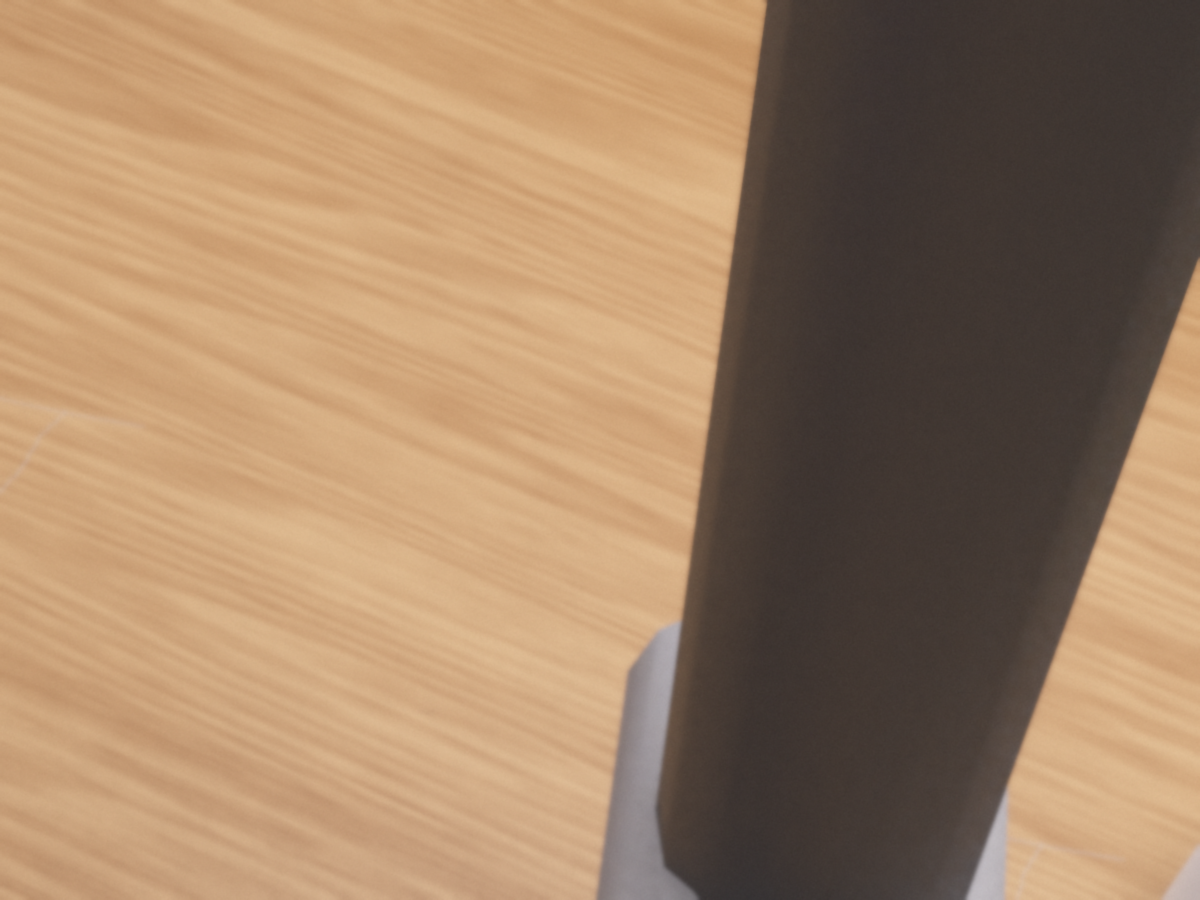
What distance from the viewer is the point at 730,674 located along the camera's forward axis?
420mm

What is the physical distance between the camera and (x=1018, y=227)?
0.311 meters

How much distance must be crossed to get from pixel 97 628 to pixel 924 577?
1.235 feet

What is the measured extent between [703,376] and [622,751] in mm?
262

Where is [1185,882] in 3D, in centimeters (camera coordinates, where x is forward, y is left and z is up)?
(63.6, -14.8, -10.9)

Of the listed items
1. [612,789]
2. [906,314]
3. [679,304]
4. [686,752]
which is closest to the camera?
[906,314]

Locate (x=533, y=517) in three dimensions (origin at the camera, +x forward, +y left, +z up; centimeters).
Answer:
(73.8, 1.9, -2.0)

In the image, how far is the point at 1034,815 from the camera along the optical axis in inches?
27.55

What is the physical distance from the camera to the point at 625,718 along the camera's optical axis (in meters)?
0.538

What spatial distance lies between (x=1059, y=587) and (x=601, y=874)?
15.9cm

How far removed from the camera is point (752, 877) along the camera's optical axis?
1.510 ft

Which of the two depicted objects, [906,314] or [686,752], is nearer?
[906,314]

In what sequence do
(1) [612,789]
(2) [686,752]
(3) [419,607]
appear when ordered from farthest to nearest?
1. (3) [419,607]
2. (1) [612,789]
3. (2) [686,752]

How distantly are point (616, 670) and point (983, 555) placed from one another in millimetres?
349

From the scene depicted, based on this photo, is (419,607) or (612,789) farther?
(419,607)

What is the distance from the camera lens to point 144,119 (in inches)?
31.97

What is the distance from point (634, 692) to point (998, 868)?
0.085m

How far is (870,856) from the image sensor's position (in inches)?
17.41

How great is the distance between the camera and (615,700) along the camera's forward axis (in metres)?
0.705

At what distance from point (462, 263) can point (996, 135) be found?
50.2cm

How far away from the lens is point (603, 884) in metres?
0.514

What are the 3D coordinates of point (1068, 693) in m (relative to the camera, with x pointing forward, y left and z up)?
(0.725, -0.135, -0.070)

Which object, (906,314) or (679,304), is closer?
(906,314)
